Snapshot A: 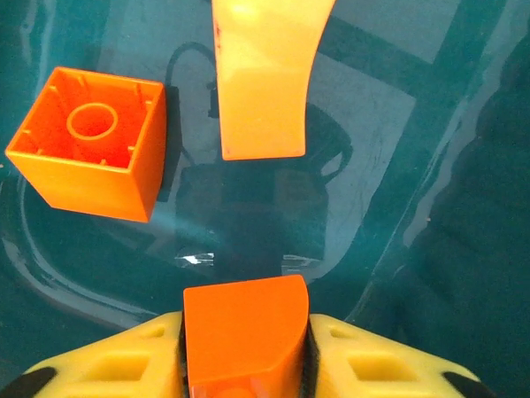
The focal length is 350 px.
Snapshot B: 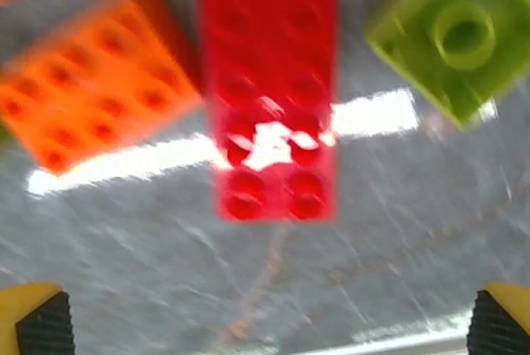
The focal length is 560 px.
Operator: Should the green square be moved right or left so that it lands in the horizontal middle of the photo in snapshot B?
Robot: left
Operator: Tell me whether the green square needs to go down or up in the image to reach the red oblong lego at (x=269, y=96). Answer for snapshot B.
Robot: down
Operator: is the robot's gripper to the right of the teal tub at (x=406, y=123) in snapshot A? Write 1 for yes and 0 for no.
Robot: 0
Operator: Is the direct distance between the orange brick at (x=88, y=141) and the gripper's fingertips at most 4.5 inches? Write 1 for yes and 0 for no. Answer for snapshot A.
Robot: 1
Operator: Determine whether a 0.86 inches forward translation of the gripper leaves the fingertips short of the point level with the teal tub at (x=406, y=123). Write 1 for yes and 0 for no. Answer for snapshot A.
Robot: 1
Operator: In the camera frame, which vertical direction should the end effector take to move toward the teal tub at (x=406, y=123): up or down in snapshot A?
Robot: up
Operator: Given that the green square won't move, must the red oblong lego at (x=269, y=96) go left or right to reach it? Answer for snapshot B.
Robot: right
